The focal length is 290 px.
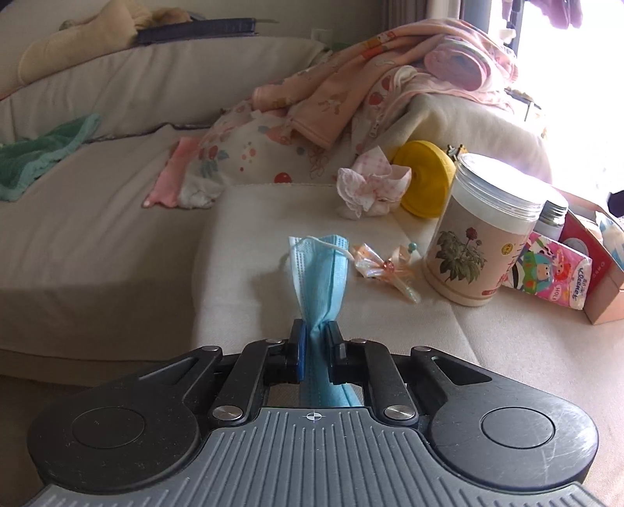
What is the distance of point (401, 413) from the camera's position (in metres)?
0.06

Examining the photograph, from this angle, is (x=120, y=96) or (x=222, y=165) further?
(x=120, y=96)

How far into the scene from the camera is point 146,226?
1.203 ft

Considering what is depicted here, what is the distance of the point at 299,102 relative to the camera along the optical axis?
1.457 ft

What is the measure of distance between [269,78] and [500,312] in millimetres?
798

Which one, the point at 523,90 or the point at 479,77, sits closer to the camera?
the point at 479,77

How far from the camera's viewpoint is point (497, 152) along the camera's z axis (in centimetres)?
32.6

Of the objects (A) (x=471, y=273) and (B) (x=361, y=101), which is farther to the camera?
(B) (x=361, y=101)

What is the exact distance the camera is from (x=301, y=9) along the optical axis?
30.32 inches

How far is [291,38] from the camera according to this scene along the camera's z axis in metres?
0.67

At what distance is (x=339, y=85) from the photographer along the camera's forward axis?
1.231ft

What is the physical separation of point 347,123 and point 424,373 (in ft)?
1.22

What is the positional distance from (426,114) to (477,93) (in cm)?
11.6

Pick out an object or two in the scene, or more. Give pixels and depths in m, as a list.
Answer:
- pink ribbon bow (384, 269): 0.226 m
- blue face mask (322, 269): 0.184 m
- tissue pack (550, 273): 0.203 m
- cream cushion (250, 218): 0.273 m
- tall flower-printed jar (480, 230): 0.172 m
- crumpled pink cloth (371, 187): 0.269 m

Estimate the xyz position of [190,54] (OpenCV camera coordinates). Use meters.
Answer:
(-0.343, -0.568, 0.614)

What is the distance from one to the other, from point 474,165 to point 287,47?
75.8cm

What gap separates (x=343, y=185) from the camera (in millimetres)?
267

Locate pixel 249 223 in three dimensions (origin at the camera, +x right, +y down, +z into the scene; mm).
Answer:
(-60, -33, 267)
